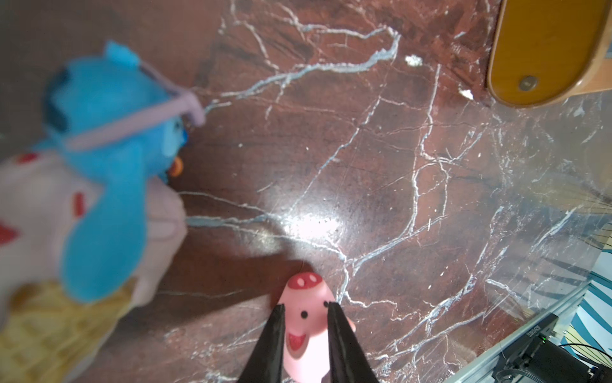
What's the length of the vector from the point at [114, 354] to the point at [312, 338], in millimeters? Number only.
78
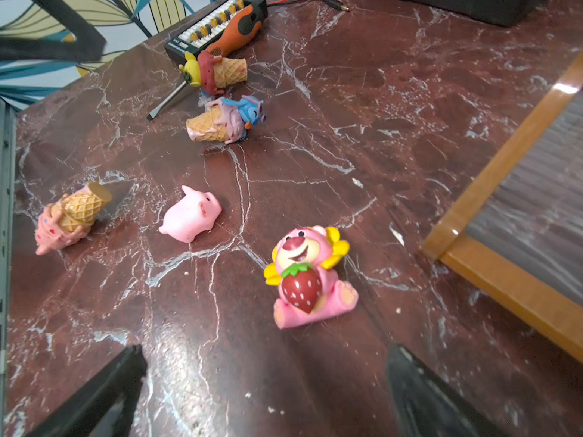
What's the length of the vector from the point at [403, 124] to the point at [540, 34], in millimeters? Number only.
159
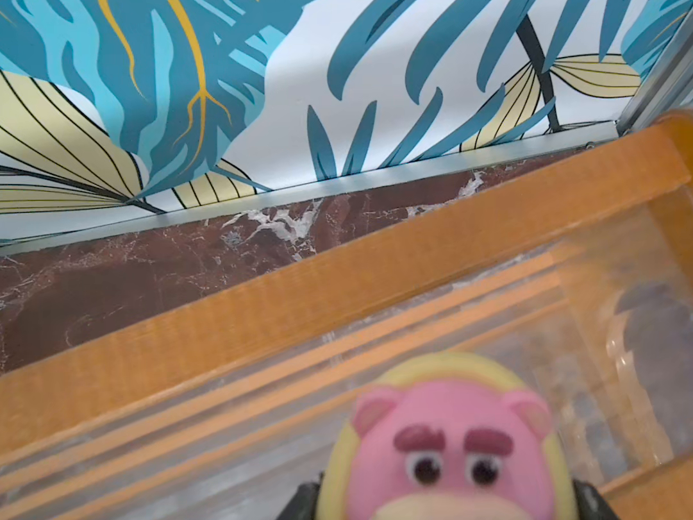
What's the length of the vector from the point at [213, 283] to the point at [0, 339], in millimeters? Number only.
194
